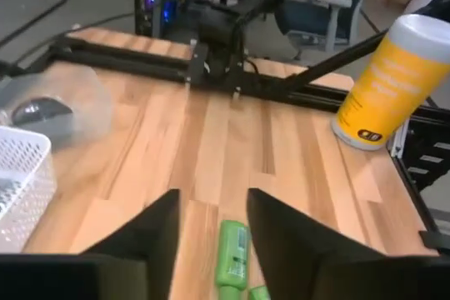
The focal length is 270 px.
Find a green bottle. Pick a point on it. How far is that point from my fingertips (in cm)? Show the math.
Where the fingertips would meet: at (217, 199), depth ≈ 11.0 cm
Green bottle: at (232, 266), depth ≈ 30.2 cm
Forward = object depth - fingertip depth = 30.2 - 11.0 = 19.2 cm
Right of the fingertips ≈ 3.5 cm
Down from the fingertips ≈ 10.8 cm
Distance = sqrt(forward^2 + right^2 + down^2) = sqrt(19.2^2 + 3.5^2 + 10.8^2) = 22.3 cm
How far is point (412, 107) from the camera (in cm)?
44.4
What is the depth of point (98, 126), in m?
0.444
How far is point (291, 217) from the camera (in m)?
0.078
